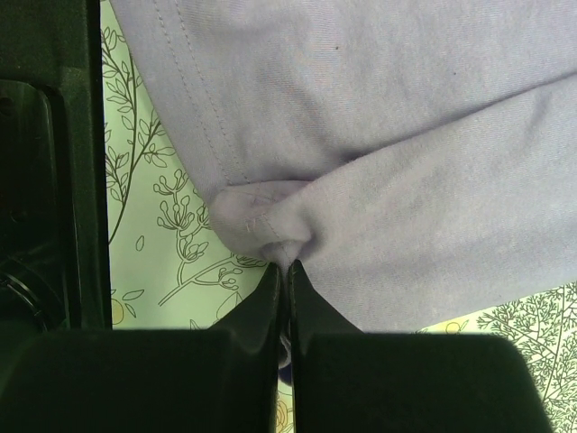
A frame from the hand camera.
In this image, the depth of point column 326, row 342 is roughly 1.3 inches.
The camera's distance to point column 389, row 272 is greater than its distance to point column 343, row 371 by 4.8 inches.
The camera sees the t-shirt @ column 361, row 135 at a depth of 5.4 inches.
